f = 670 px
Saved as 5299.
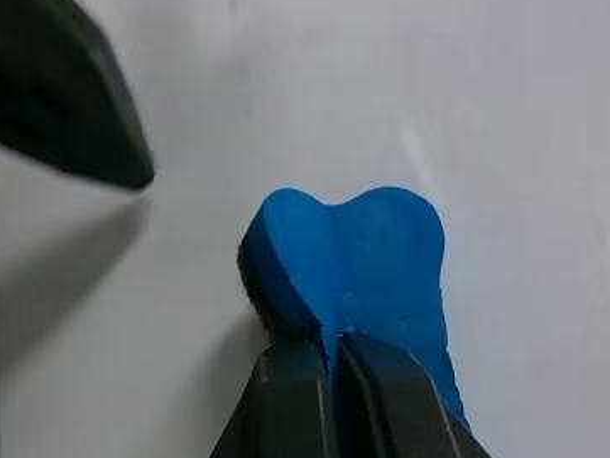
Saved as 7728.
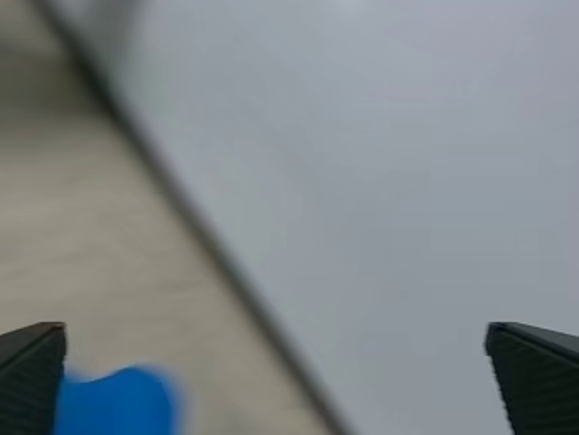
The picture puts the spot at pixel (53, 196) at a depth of 21.3 cm.
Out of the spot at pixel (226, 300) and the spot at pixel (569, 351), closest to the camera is the spot at pixel (569, 351).
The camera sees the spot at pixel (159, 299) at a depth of 20.7 cm.
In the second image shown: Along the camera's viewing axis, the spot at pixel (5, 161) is 21.3 cm out.
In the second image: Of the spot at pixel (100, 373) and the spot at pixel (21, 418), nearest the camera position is the spot at pixel (21, 418).
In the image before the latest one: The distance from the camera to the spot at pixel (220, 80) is 15.2 cm.
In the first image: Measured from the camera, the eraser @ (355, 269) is 10.7 cm away.
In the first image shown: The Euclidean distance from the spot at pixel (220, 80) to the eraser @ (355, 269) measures 6.6 cm.
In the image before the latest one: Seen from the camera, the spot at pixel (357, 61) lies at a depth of 14.5 cm.
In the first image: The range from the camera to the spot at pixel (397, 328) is 10.4 cm.
